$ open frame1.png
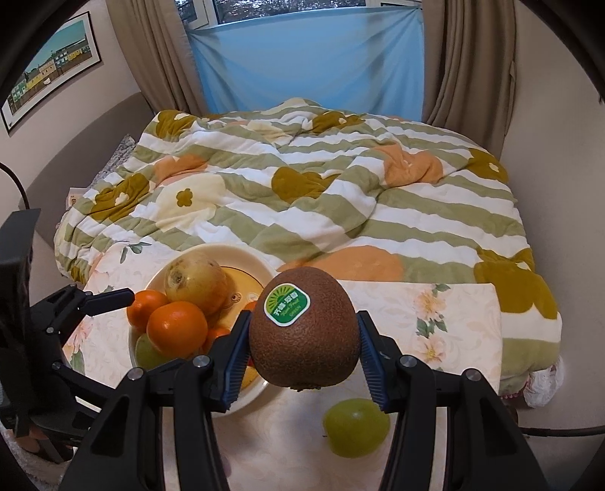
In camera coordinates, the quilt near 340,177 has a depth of 0.570 m.
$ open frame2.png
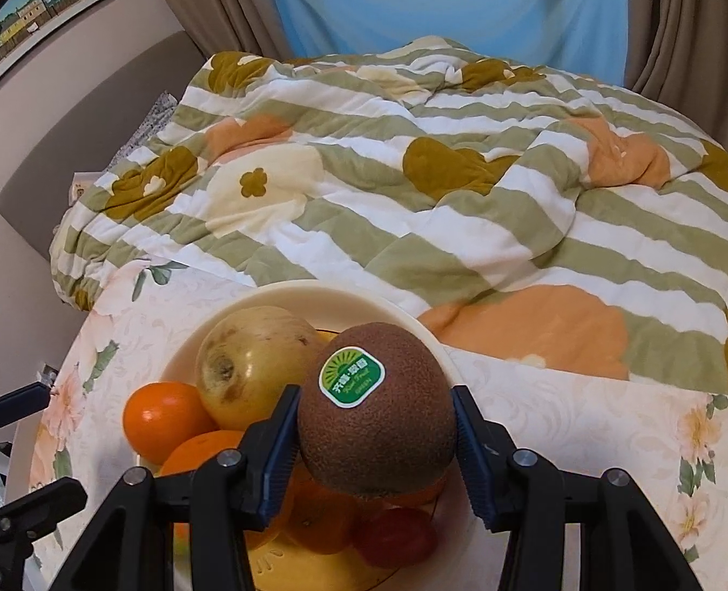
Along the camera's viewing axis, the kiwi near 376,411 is 0.087 m out.
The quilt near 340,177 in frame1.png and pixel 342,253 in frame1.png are 0.223 m apart.
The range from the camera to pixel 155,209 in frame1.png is 0.671 m.
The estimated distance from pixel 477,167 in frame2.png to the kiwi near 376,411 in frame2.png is 0.485 m.
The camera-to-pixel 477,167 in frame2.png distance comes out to 0.475 m.
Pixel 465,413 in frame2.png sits 0.095 m from the camera.
